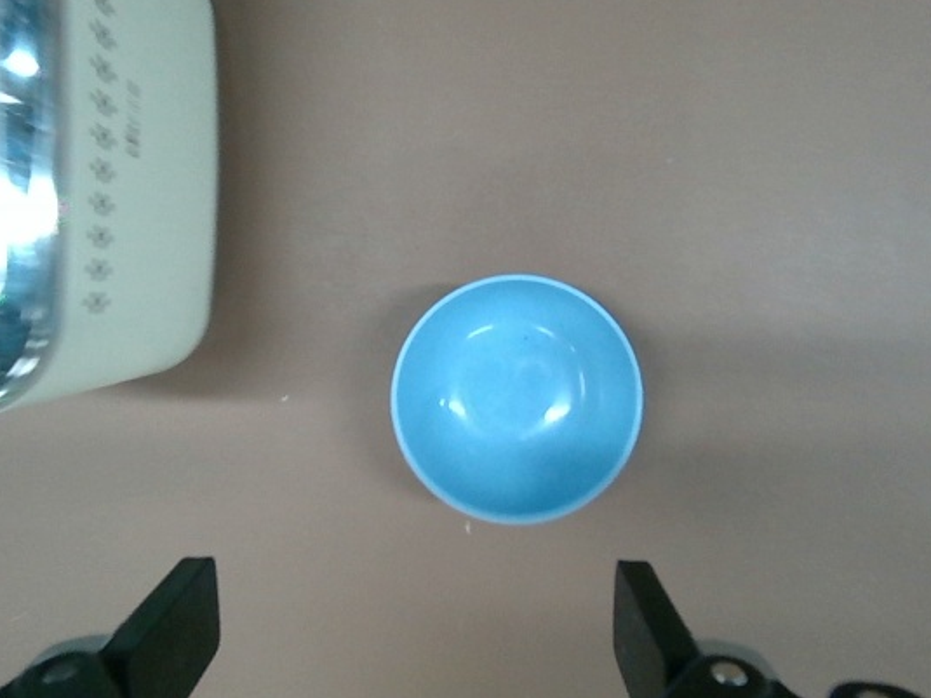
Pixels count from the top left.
Moving the toaster the least distance sideways to touch a side border, which border, left or right, would it touch?
left

Would the toaster be on the left or right hand side of a person looking over the camera's shoulder?
left

